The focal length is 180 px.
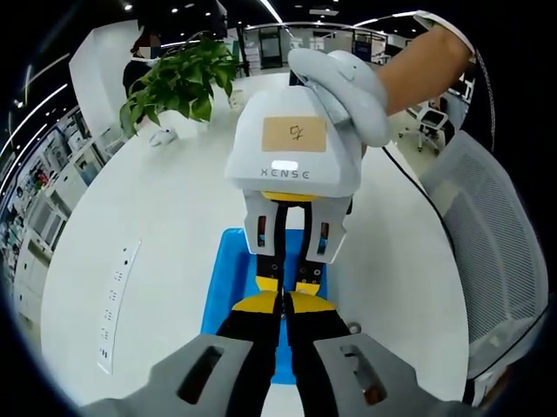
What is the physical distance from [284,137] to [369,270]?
0.726ft

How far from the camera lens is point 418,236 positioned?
0.240 metres

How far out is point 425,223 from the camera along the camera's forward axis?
253 millimetres

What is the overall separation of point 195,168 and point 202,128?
0.733ft

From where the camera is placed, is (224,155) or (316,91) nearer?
(316,91)

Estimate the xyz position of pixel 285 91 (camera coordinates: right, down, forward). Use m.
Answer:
(0.001, -0.054, 0.071)

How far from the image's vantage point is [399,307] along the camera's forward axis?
179 mm

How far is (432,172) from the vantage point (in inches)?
11.58

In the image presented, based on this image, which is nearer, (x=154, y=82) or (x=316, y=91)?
(x=316, y=91)

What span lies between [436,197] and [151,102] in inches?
29.54

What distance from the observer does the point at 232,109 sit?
2.071ft

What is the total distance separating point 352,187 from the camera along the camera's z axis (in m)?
0.080

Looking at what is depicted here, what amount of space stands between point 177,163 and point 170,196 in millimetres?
134

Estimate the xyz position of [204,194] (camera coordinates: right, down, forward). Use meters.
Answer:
(-0.154, -0.031, 0.341)

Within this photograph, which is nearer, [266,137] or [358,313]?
[266,137]

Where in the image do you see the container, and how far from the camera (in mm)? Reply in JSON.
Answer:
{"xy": [227, 281], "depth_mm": 204}

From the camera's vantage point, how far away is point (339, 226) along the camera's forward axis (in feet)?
0.453

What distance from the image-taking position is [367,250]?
0.239m
